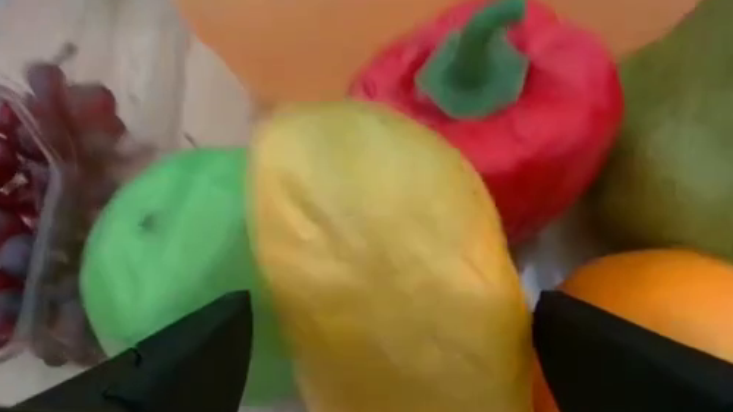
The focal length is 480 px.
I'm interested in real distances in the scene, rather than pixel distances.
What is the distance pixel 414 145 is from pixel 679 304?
7.7 cm

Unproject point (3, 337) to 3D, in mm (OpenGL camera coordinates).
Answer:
(-137, -50, -171)

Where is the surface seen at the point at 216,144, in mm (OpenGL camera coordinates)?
(-71, 29, -225)

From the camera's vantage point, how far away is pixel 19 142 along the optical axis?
0.655ft

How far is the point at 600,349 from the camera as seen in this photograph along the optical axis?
0.270ft

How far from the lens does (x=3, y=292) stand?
173mm

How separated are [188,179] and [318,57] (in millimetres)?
136

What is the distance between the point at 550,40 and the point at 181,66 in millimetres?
183

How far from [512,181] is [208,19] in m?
0.198

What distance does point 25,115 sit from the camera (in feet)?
0.658

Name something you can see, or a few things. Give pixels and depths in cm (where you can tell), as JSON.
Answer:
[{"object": "green apple", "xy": [167, 267], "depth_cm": 11.0}, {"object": "yellow fruit", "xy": [386, 283], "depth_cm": 8.9}, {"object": "green pear", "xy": [717, 122]}, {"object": "red pepper", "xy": [505, 85], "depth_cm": 13.9}]

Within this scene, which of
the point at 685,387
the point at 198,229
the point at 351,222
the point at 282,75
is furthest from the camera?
the point at 282,75

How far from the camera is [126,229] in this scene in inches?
4.64

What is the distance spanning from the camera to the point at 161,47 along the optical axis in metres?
0.254

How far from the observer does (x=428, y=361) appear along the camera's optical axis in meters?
0.092

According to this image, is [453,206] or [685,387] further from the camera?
[453,206]

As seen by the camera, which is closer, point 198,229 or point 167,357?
point 167,357

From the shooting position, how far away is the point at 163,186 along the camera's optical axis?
122mm
